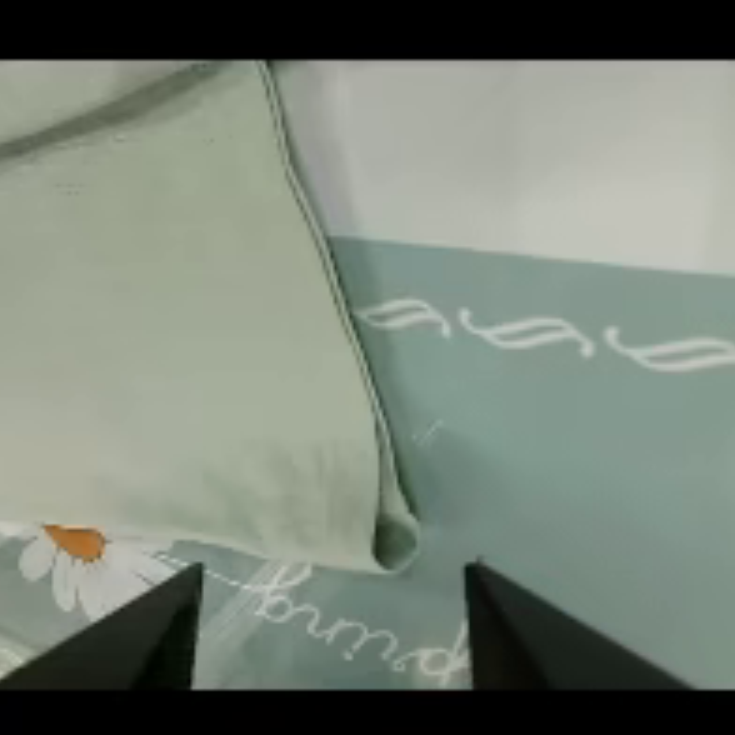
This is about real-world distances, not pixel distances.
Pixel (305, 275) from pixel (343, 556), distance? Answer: 9.6 cm
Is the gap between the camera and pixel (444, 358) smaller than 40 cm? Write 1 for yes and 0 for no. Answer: 1
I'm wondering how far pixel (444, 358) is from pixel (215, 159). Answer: 8.0 cm
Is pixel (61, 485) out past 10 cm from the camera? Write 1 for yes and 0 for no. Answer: 1
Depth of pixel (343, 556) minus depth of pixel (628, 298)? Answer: 8.1 cm
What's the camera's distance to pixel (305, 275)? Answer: 23.3 cm
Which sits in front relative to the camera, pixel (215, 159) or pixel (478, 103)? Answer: pixel (478, 103)
